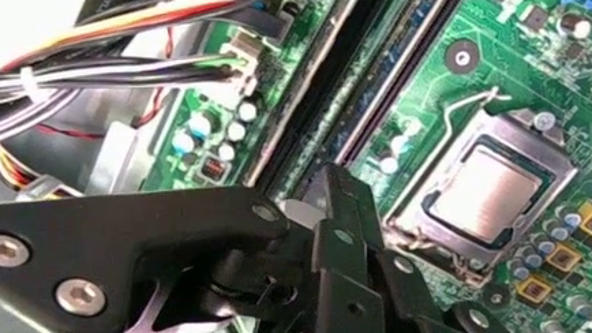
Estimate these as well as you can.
How far does the processor socket at (x=482, y=189) lie from the point of view of this shot (m)? Just the number.
=> 0.205
Would a 0.05 metres slot accommodate the processor socket at (x=482, y=189) widthwise? Reply YES or NO.
=> NO
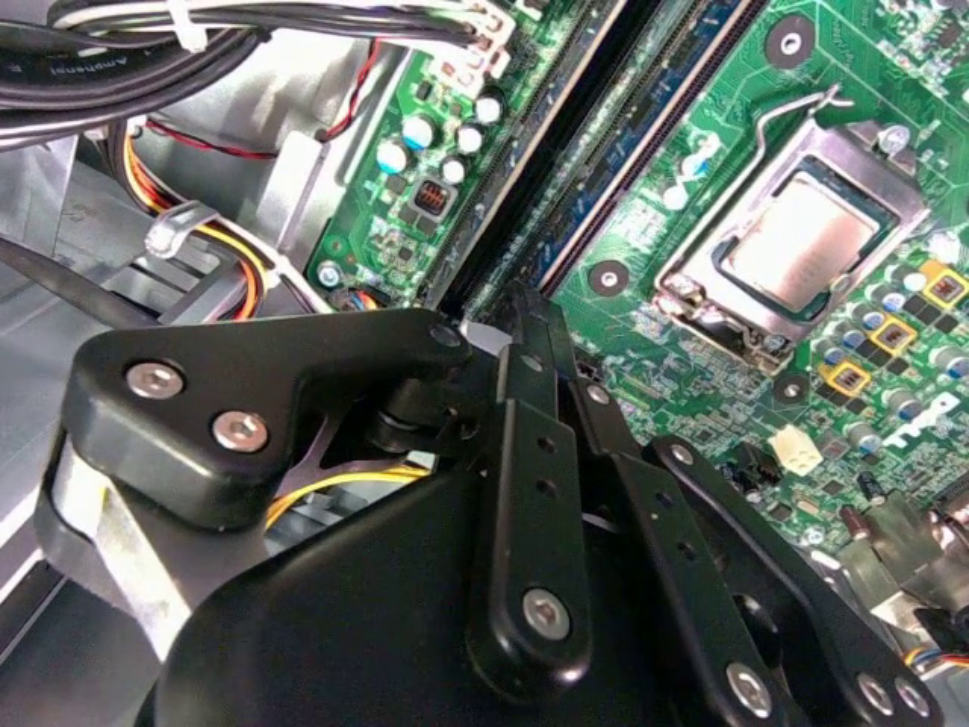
How far does the CPU socket lie from the point of view of this shot (m)? Just the number.
=> 0.163
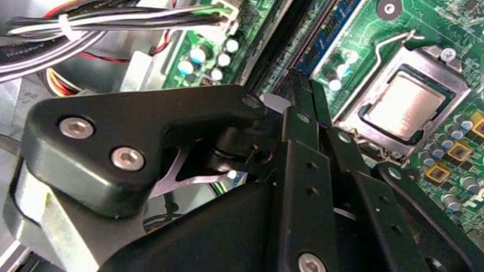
How far does the processor socket at (x=396, y=109) lie from the point of view of this shot (m)? Just the number.
=> 0.192
